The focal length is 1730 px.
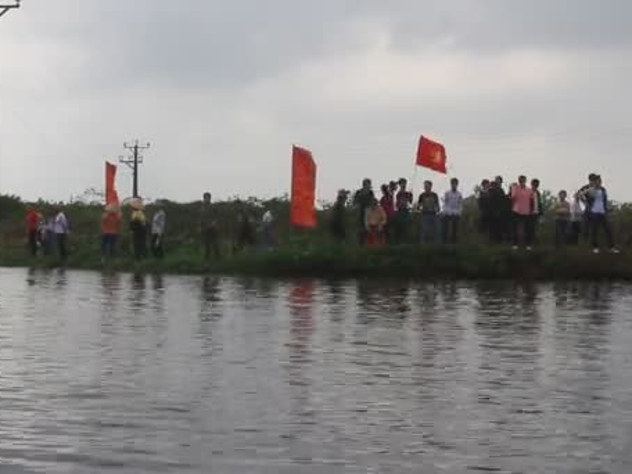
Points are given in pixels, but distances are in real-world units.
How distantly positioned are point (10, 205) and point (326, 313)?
5062cm

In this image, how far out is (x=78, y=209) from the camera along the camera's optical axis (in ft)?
226

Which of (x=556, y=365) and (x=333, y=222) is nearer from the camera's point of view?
(x=556, y=365)

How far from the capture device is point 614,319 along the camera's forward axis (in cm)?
2446

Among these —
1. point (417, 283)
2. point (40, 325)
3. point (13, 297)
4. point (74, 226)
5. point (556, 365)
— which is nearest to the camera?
point (556, 365)

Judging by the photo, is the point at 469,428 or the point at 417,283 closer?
the point at 469,428

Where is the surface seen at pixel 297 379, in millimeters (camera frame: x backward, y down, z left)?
(-16094, 1321, 174)

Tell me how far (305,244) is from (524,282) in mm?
9393

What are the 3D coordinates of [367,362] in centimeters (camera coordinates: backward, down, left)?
(-1783, 129, -53)

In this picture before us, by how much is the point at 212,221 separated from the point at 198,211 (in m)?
15.6

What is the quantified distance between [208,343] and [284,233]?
99.2 feet

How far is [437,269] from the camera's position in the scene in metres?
38.6

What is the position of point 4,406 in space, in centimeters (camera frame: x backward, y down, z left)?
(-1380, 136, 249)

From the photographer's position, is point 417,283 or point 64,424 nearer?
point 64,424

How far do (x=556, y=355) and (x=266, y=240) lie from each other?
26.1 m

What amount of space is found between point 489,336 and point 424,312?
15.1ft

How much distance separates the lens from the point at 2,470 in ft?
34.9

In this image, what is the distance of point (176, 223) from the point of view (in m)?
56.5

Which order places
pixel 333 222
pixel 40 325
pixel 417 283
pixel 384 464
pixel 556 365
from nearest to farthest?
pixel 384 464 → pixel 556 365 → pixel 40 325 → pixel 417 283 → pixel 333 222

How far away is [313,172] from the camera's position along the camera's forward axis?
42.4 meters

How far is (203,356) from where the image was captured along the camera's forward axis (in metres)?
18.4

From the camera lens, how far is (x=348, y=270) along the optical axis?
39.3 metres

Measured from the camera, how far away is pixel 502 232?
4042 centimetres
